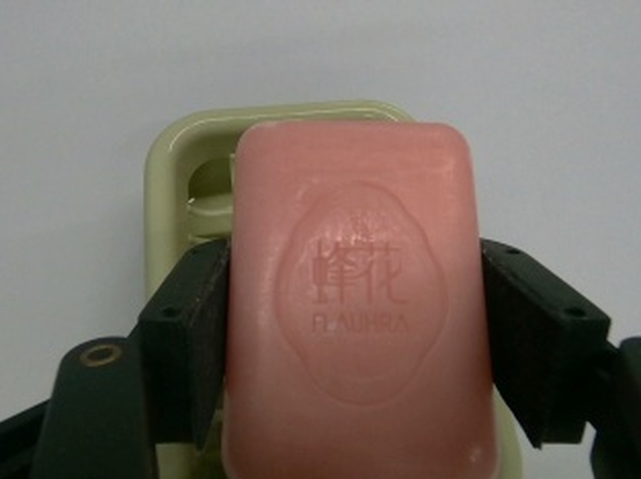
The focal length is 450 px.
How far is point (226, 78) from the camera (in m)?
0.175
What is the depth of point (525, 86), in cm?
18.6
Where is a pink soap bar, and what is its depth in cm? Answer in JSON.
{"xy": [359, 398], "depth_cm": 7.5}
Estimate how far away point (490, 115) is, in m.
0.179
